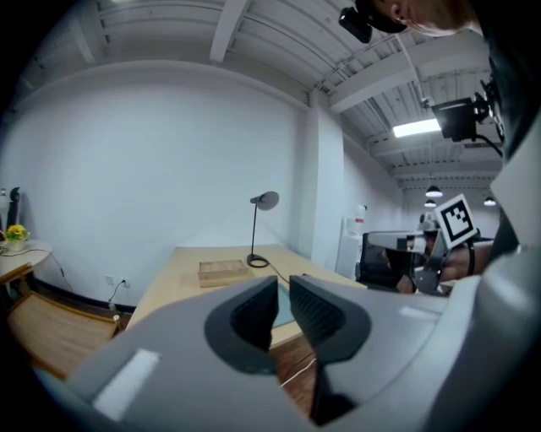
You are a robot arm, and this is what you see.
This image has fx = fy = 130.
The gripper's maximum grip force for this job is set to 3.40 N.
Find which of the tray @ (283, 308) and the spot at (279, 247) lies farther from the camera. Depth comparison of the tray @ (283, 308) and the spot at (279, 247): the farther is the spot at (279, 247).
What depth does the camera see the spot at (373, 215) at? Seen from the camera, the spot at (373, 215) lies at a depth of 2.68 meters.
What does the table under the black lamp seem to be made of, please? Light-coloured wood
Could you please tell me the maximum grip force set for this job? The maximum grip force is set to 3.40 N.
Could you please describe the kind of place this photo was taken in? An indoor workspace with white walls
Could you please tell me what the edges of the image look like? The corners are dark and rounded off, as with a wide fisheye lens.
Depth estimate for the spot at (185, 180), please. The z-distance from the camera to the spot at (185, 180) is 0.89 meters.
